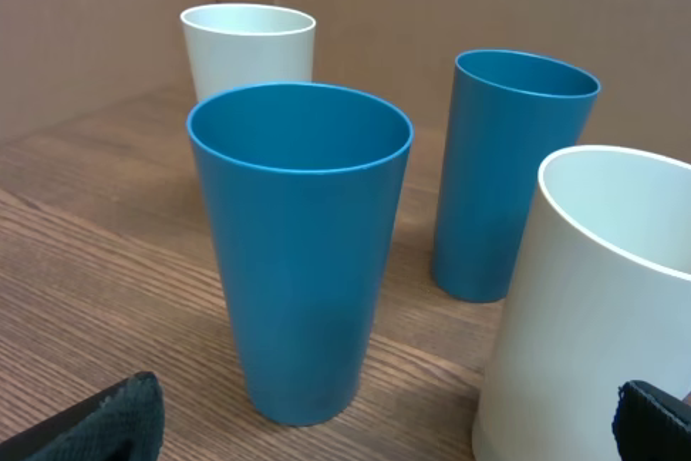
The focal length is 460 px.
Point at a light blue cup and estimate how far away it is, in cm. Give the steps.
Pixel: (302, 144)
Edges: (290, 82), (357, 385)
Apparent size = sqrt((357 - 290)**2 + (385 - 82)**2) = 310 px
Physical size ~ 16.4 cm
Depth = focal length * physical size / apparent size = 460 * 16.4 / 310 = 24.3 cm
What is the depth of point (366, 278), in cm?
20.1
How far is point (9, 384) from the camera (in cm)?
25.7
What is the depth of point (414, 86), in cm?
60.4
